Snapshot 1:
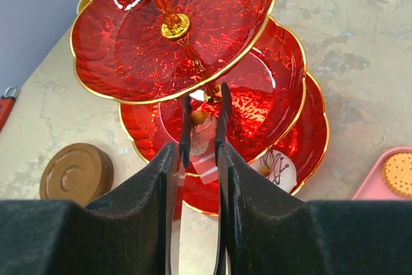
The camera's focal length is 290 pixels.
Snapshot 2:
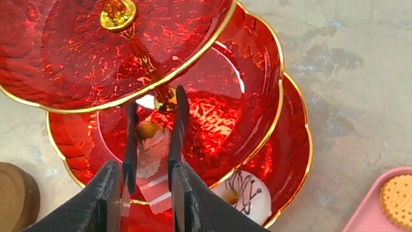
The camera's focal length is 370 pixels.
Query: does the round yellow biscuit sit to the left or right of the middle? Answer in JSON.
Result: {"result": "right"}
